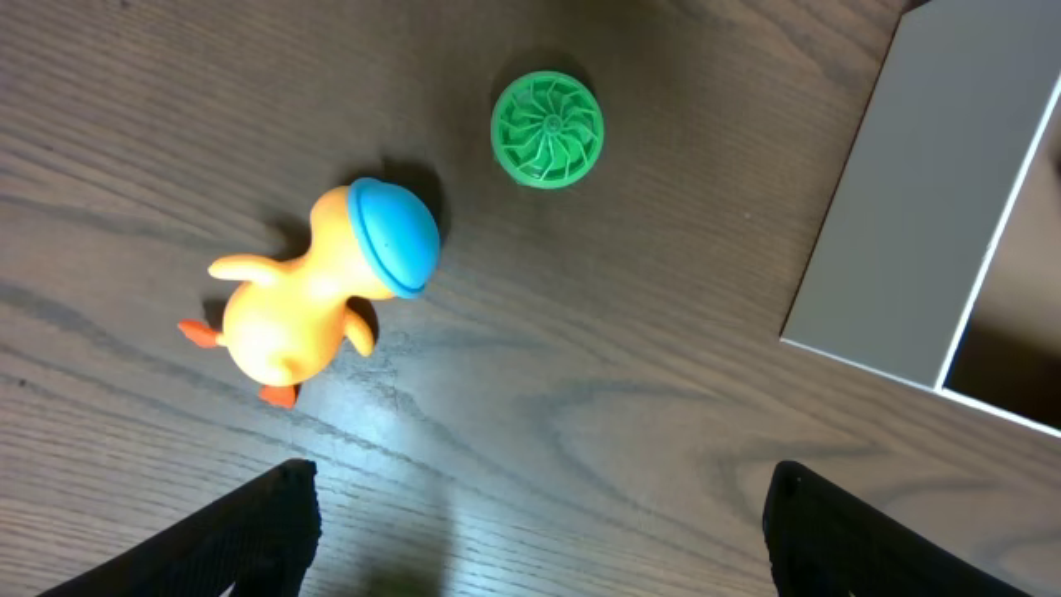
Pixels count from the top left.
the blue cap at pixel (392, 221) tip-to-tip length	50 millimeters
